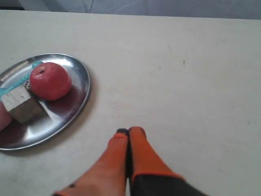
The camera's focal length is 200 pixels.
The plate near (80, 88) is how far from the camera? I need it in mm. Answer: 458
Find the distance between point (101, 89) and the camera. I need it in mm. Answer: 458
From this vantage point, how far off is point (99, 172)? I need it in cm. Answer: 7.2
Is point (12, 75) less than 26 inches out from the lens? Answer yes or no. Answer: yes
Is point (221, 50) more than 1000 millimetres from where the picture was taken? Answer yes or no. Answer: no
